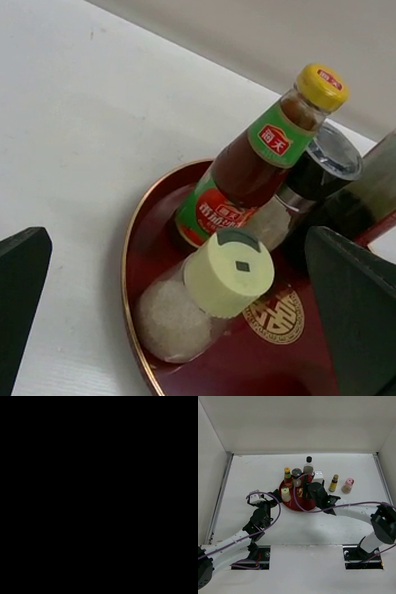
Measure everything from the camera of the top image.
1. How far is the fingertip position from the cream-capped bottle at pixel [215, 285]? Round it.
11 cm.
